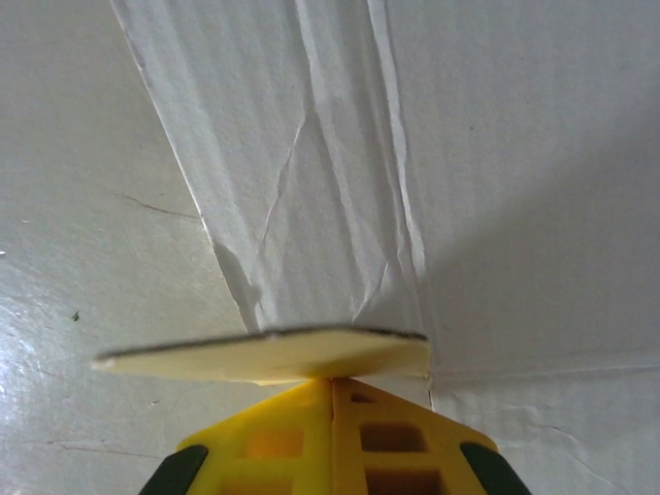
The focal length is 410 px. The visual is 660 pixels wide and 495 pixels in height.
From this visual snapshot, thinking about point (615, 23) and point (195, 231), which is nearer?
point (615, 23)

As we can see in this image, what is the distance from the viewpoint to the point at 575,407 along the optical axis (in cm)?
9.0

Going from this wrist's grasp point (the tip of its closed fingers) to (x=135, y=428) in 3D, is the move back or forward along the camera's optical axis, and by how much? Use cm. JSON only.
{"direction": "forward", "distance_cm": 2.3}

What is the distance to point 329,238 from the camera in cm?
8.0

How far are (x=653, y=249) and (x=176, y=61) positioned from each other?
0.090 meters

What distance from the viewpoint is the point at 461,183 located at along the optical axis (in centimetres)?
7.1

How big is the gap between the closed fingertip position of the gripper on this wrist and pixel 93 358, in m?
0.064

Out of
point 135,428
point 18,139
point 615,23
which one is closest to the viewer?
point 615,23

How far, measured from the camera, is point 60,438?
0.405ft

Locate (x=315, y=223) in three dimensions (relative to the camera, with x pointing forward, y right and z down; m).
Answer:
(0.079, -0.002, -0.005)

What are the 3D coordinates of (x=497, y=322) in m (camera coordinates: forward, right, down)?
(0.083, 0.036, 0.015)

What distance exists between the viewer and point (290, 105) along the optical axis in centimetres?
7.0

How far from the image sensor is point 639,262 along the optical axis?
7.3cm

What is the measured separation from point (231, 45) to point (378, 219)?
0.129 feet

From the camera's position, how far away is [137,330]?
0.323 ft

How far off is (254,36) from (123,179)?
3.9 centimetres

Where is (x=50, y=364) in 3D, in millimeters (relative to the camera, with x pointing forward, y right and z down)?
(109, -74, 31)

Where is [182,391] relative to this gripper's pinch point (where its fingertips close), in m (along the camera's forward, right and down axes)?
(0.013, -0.039, 0.002)

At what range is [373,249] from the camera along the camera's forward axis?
0.080m

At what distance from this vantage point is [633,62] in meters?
0.060

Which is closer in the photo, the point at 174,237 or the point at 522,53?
the point at 522,53

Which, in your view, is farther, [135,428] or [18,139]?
[135,428]

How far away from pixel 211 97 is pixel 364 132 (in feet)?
0.090

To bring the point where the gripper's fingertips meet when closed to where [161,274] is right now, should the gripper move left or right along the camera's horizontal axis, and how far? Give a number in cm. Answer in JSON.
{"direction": "left", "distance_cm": 3.8}

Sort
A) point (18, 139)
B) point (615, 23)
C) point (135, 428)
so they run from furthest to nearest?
point (135, 428) → point (18, 139) → point (615, 23)
